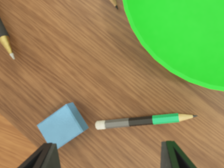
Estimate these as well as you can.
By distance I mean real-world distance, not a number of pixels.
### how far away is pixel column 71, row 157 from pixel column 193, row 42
About 17.2 cm

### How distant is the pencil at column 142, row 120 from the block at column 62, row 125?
About 7.9 cm

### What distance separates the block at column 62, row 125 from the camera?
About 22.3 cm

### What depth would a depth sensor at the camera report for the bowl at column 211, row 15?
About 19.4 cm

